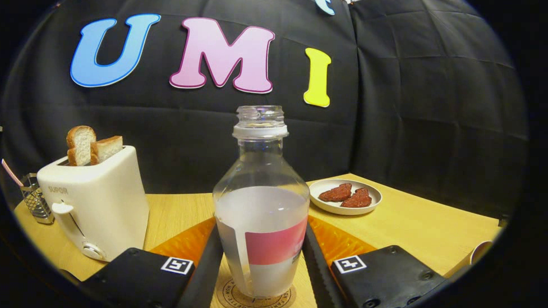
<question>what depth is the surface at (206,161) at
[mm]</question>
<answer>Around 556 millimetres.</answer>
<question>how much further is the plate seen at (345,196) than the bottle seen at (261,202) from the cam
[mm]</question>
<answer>My estimate is 331 millimetres.</answer>
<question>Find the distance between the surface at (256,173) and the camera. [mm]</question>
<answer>Maybe 103 millimetres.</answer>
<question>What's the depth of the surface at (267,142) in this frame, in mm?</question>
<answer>It's 103 millimetres away.</answer>
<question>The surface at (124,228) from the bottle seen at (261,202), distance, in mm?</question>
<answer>Roughly 230 millimetres.</answer>
